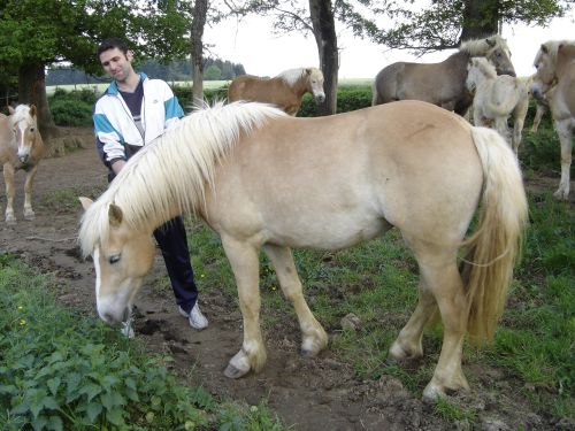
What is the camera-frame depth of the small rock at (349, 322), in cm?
363.7
